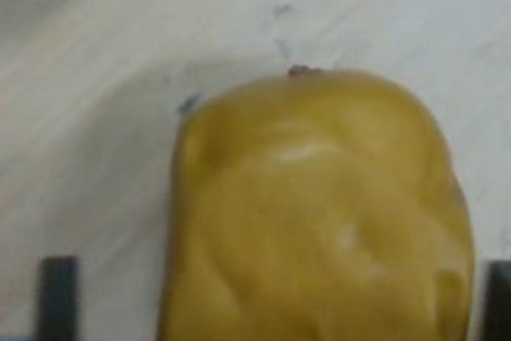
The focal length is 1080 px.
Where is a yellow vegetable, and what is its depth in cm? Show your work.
Position in the image: (318, 289)
Edge pixels: (169, 257), (471, 284)
Apparent span = √((471 − 169)² + (284 − 257)²) = 303 px
Actual span ≈ 4.9 cm
Depth = focal length × actual span ÷ apparent span = 1080 × 4.9 ÷ 303 = 17.5 cm
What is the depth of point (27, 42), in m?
0.232
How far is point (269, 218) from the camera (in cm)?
17.8
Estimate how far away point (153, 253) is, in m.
0.226
